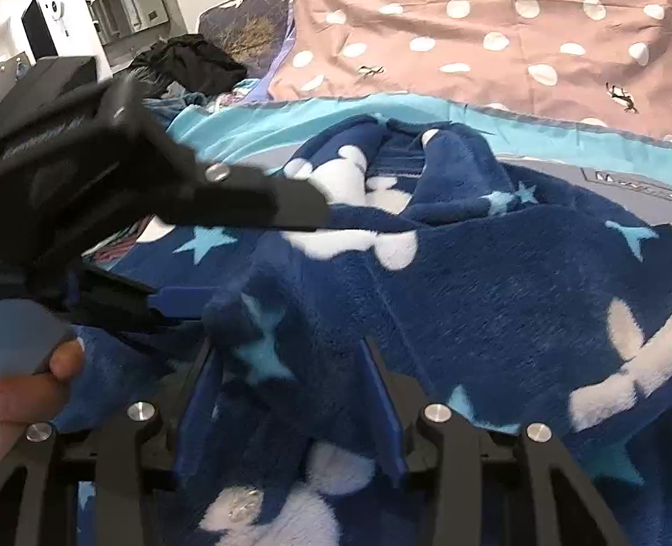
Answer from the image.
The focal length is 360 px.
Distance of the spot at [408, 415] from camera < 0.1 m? Yep.
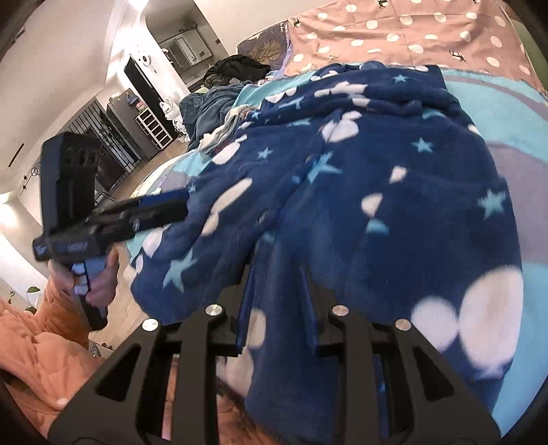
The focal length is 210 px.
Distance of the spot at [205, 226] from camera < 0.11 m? Nope.
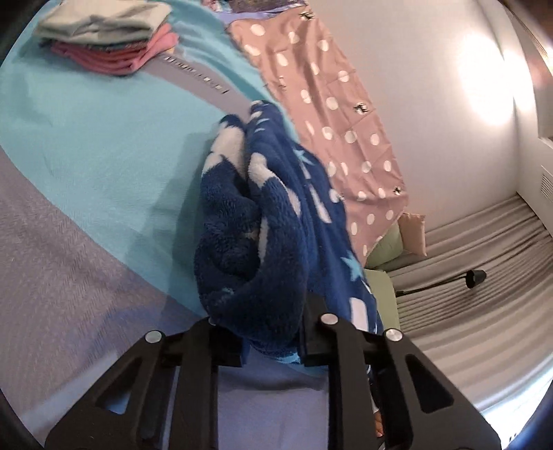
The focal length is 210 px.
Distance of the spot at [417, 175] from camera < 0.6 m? Nope.
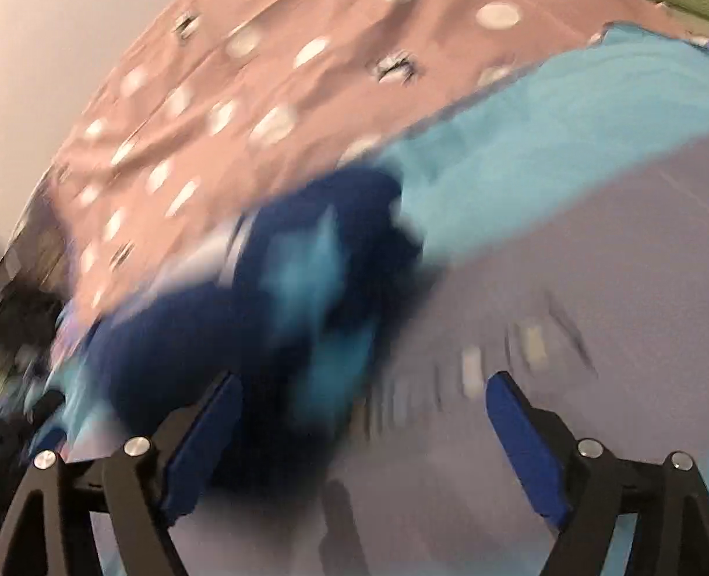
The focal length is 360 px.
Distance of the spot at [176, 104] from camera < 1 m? Yep.
